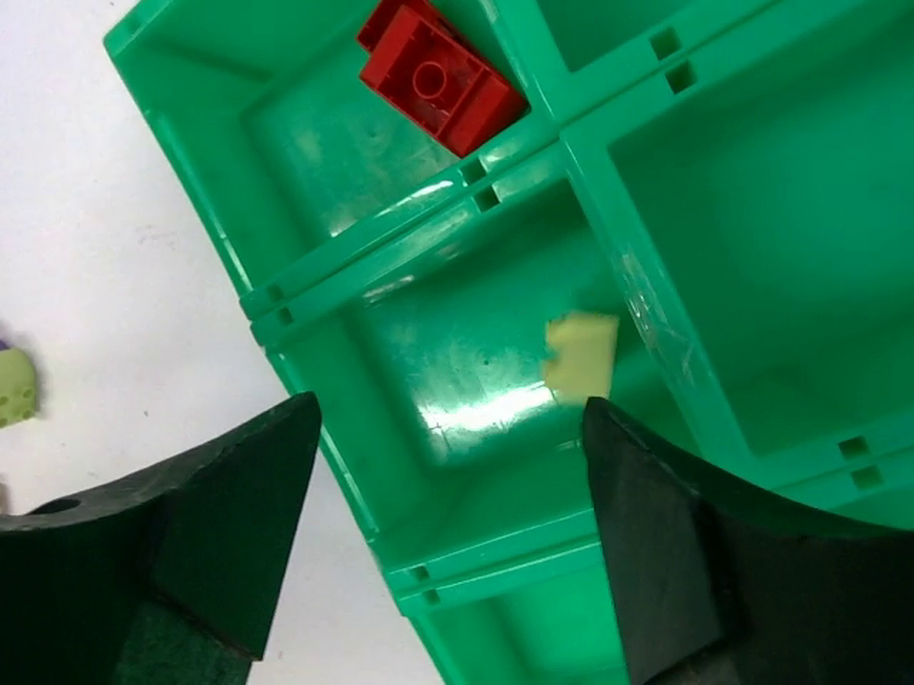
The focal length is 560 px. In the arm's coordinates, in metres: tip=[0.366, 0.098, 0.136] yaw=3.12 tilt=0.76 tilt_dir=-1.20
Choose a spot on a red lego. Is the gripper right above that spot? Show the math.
Red lego: pixel (423, 67)
Going straight down, the gripper lands at: (545, 337)
Gap right in the picture ≈ -0.035 m
Gap up in the picture ≈ 0.105 m
Picture right, in the arm's axes = (cos(yaw), sin(yaw)) = (cos(3.12), sin(3.12)) = (-1.000, 0.022)
Picture up, in the arm's axes = (-sin(yaw), cos(yaw)) = (-0.022, -1.000)
Move = gap right * picture right + gap up * picture up = -0.035 * (-1.000, 0.022) + 0.105 * (-0.022, -1.000) = (0.033, -0.106) m
Target = tip + move = (0.366, 0.098) + (0.033, -0.106) = (0.399, -0.008) m
Distance to move = sqrt(0.033^2 + (-0.106)^2) = 0.111 m
Lined up (within 0.02 m)? 0.111 >= 0.02, so no
